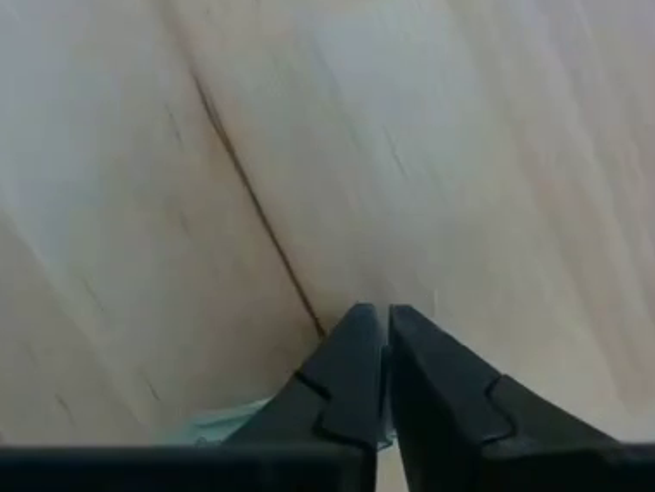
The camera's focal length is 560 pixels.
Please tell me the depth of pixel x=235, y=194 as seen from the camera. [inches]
4.1 in
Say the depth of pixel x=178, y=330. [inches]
4.2 in
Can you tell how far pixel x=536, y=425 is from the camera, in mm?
63 mm
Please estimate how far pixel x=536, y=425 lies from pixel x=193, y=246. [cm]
6.7 cm
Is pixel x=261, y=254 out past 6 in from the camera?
nope
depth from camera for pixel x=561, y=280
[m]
0.116 m
